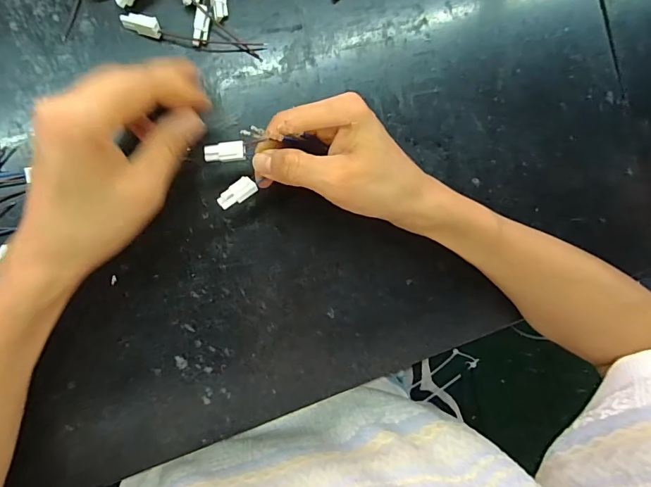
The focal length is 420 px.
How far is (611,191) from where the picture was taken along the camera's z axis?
350 mm

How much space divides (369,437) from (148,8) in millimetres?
340

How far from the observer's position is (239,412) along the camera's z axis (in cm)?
31.8

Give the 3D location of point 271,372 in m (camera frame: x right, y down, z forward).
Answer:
(-0.040, 0.097, 0.318)

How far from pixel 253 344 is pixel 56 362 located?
13.8 centimetres

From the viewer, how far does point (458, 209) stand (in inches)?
10.57

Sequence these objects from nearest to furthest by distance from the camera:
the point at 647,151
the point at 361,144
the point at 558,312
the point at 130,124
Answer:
the point at 130,124
the point at 361,144
the point at 558,312
the point at 647,151

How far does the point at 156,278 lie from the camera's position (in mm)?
302

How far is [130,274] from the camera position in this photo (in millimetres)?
300

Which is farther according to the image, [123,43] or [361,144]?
[123,43]

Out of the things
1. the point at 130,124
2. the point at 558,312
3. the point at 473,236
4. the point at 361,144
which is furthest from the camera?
the point at 558,312

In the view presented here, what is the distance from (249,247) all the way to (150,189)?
0.094m

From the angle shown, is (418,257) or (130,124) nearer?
(130,124)

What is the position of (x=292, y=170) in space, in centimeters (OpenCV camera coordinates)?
(-1.9, -4.2, 24.4)

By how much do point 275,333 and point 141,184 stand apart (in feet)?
0.481

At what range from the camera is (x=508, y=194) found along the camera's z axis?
0.337 m

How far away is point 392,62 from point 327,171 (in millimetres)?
129

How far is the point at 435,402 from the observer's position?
2.038 ft

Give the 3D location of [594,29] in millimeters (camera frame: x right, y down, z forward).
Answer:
(215, -171, 337)

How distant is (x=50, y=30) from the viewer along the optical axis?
0.280 metres

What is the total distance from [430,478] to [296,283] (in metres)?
0.155

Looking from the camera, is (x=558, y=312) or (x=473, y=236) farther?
(x=558, y=312)

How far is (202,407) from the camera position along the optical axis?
314 mm
